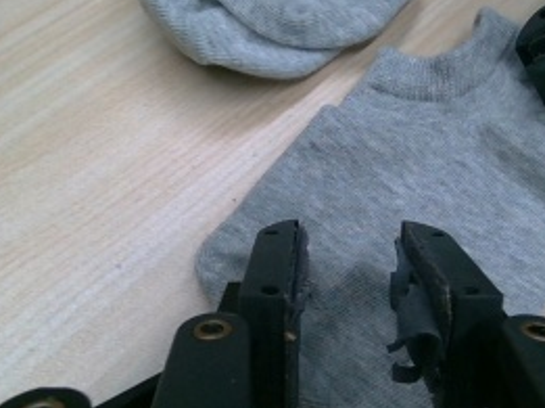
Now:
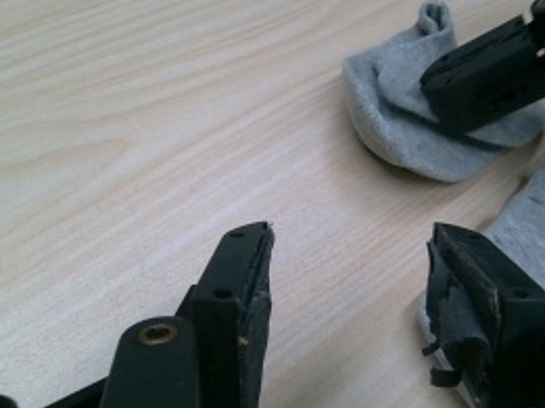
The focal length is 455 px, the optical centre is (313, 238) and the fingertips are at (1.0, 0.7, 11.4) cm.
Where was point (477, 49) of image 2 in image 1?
out of view
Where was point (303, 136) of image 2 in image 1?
[95, 46]
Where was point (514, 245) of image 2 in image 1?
[337, 150]
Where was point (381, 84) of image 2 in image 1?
out of view
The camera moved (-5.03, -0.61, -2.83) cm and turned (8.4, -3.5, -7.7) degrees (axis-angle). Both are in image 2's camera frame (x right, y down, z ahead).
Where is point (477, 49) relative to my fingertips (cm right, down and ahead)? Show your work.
Match in image 1: out of view, so can't triangulate
Estimated depth ≈ 16.5 cm
Right of the camera = (x - centre x) * depth / focal length = (477 - 313) * 16.5 / 455 = 5.9 cm
Down from the camera = (y - centre y) * depth / focal length = (49 - 238) * 16.5 / 455 = -6.9 cm
Offset = (right, down, depth) - fingertips = (5.9, -6.9, 16.5) - (1.0, 0.7, 11.4) = (4.9, -7.6, 5.1) cm
If I closed now, would that point be between the fingertips? no
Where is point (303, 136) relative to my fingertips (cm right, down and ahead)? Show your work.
Match in image 1: (95, 46)
Lens distortion: small
Corrected for the turn = (95, 46) rotated by (-8.4, 3.5, 7.7) degrees = (159, 101)
Shift in x = 159 - 303 = -144 px
Pixels from centre = 159 - 313 = -154 px
Depth = (focal length * move right - pixels from centre * move ahead) / shift = (455 * (-5.03) - (-154) * (-2.83)) / (-144) = (-2288.65 - 435.82) / (-144) = -2724.47 / (-144) = 18.9 cm
Right of the camera = (x - centre x) * depth / focal length = (303 - 313) * 18.9 / 455 = -0.4 cm
Down from the camera = (y - centre y) * depth / focal length = (136 - 238) * 18.9 / 455 = -4.2 cm
Offset = (right, down, depth) - fingertips = (-0.4, -4.2, 18.9) - (1.0, 0.7, 11.4) = (-1.4, -4.9, 7.5) cm
If I closed now, would that point be between the fingertips? no
